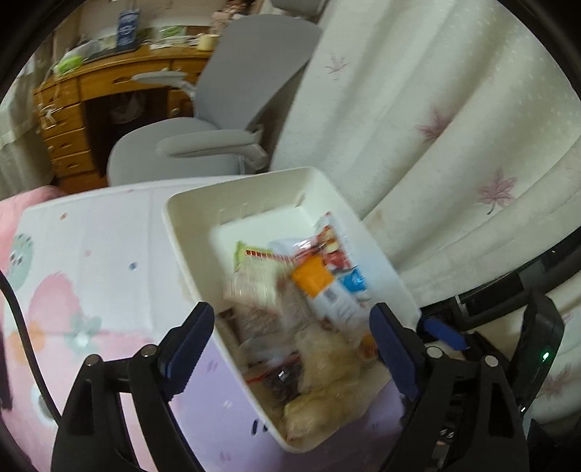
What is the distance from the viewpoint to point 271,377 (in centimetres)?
20.7

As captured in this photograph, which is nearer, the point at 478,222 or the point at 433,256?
the point at 478,222

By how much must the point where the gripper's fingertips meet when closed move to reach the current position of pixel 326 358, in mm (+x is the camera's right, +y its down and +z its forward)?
(39, 79, 74)

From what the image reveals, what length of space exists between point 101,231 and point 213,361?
26.9 centimetres

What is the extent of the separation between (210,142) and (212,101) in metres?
0.37

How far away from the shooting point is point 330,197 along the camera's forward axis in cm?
33.7

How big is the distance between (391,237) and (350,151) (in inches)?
7.90

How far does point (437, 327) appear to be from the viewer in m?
0.19

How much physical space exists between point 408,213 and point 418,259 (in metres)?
0.06

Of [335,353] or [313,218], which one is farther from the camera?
[313,218]

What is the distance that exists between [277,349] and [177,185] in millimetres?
320

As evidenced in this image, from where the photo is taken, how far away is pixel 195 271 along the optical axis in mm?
290

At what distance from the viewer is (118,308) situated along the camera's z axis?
0.23 metres

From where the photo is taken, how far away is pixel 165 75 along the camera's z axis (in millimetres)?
576

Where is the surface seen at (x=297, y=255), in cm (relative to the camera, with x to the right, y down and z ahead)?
(1.2, 1.3, 31.4)

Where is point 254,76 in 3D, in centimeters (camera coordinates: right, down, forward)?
(-10.0, -48.5, 50.0)

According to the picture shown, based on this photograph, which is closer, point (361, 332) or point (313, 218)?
point (361, 332)

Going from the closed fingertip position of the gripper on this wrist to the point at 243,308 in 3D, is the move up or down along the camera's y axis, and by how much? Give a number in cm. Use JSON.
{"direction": "down", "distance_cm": 3.3}

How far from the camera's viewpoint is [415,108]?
220 mm

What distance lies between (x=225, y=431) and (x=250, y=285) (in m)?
0.20

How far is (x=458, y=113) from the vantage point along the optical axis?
6.09 inches

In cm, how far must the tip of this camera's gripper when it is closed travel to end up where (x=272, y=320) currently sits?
11.4

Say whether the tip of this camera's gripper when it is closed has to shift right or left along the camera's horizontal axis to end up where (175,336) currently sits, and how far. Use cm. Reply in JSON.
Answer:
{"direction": "left", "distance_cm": 4.9}

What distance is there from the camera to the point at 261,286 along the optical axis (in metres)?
0.26

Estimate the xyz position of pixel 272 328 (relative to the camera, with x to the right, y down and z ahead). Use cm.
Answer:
(-1.8, 8.9, 23.1)
